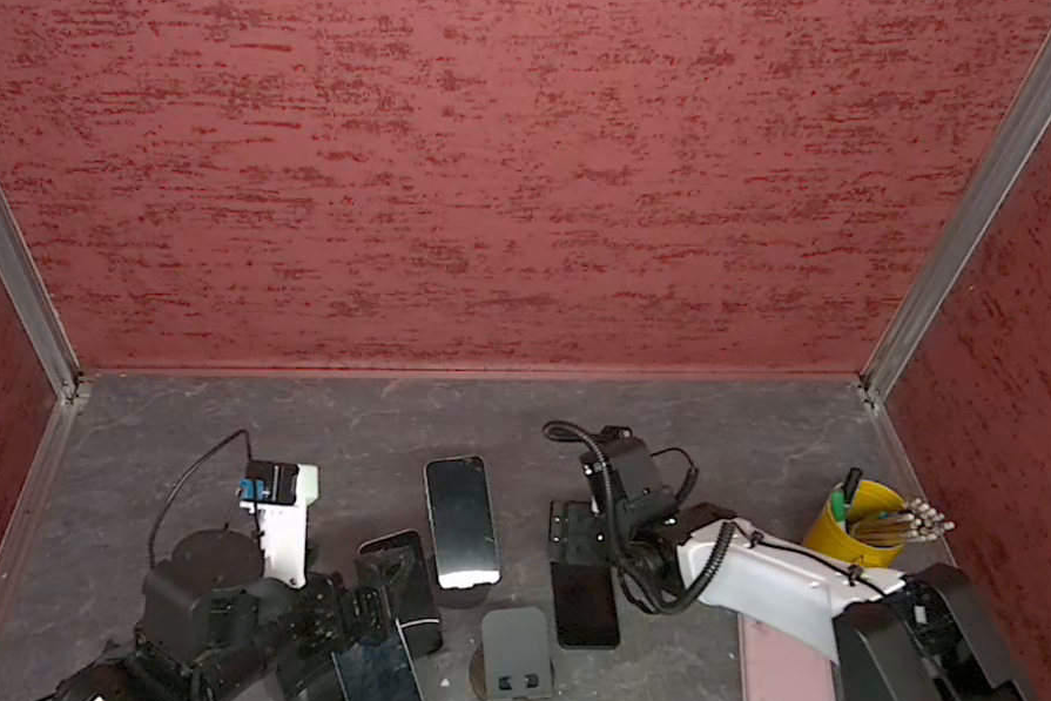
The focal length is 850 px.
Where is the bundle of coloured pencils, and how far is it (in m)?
(917, 521), 0.864 m
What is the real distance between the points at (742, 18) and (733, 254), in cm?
30.9
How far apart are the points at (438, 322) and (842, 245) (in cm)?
53.5
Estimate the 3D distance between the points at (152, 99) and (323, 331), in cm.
37.7
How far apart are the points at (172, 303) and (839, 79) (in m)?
0.860
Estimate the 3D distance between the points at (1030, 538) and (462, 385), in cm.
71.8
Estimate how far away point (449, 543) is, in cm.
95.3
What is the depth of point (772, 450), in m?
1.160
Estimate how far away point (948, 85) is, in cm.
93.5
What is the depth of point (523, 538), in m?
1.064
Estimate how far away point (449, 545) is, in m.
0.952
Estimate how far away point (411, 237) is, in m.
1.080
